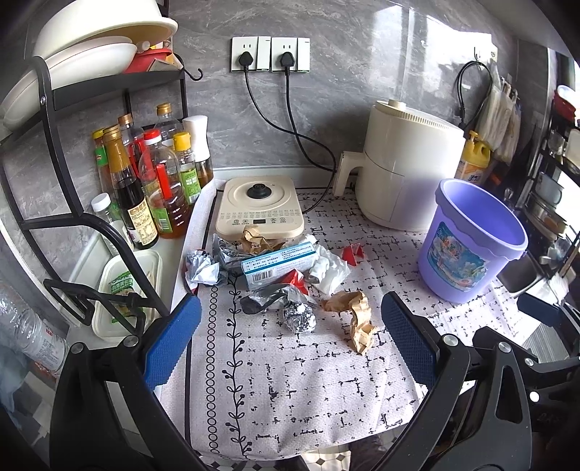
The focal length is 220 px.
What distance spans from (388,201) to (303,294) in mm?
265

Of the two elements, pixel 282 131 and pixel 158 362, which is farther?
pixel 282 131

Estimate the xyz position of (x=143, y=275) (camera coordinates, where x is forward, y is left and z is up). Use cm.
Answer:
(19.6, 15.5, -4.5)

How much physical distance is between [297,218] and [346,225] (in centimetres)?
11.2

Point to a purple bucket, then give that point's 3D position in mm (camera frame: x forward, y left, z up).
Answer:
(471, 242), at (232, -250, -15)

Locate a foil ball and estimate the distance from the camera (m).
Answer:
(298, 316), 0.269 m

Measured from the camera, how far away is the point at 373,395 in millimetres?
211

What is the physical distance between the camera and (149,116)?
1.368 ft

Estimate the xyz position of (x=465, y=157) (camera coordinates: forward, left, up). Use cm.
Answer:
(52.4, -56.9, 24.2)

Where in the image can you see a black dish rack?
(54, 108)

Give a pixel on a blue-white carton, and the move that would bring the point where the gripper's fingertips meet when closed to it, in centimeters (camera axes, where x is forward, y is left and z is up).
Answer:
[279, 266], offset (17.2, 1.4, -1.2)

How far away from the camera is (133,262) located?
0.591 ft

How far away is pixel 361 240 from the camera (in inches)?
17.17

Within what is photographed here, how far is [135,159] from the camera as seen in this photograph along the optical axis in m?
0.379

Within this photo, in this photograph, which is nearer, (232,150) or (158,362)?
(158,362)

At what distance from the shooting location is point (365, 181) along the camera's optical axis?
0.461 meters

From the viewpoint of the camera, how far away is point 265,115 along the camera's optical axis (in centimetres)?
48.0

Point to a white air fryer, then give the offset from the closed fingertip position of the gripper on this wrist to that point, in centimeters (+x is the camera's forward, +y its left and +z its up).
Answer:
(409, 163), offset (22.7, -22.3, 16.3)

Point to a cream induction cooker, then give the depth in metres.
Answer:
(259,210), 0.455 metres

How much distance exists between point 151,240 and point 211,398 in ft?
1.049

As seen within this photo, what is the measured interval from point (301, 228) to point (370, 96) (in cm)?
38.8

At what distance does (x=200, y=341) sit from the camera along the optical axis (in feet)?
0.866

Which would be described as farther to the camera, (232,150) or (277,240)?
(232,150)
